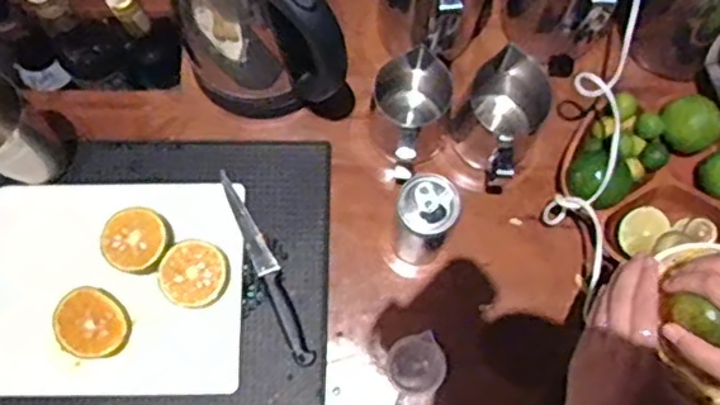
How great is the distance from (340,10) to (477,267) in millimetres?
325

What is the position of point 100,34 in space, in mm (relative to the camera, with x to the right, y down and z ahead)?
(-288, -186, 785)

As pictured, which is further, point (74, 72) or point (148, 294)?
point (74, 72)

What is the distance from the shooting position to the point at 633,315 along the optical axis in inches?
21.62

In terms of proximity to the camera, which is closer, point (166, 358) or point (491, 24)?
point (166, 358)

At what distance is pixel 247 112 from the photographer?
2.455 ft

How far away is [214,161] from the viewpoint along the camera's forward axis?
2.446ft

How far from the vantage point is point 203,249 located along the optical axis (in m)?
0.69

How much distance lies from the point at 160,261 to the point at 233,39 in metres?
0.22

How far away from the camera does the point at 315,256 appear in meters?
0.72

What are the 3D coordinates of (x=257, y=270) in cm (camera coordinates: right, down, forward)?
(-10.3, 6.8, 71.4)

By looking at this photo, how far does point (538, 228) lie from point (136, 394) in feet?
1.42

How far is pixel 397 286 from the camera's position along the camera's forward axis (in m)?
0.72

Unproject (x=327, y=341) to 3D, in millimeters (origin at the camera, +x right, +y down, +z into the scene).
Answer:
(-32, 138, 704)

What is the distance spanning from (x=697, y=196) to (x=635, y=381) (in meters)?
0.27

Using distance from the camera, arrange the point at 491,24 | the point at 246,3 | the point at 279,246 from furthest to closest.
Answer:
the point at 491,24 → the point at 279,246 → the point at 246,3

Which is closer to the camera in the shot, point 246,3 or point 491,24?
point 246,3

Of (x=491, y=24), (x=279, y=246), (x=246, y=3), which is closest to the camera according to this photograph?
(x=246, y=3)

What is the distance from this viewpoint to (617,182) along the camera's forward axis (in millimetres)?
686

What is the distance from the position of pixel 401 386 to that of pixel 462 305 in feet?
0.33

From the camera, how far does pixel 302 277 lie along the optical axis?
2.352 ft

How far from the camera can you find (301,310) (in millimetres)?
709

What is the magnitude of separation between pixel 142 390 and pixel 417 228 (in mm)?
312
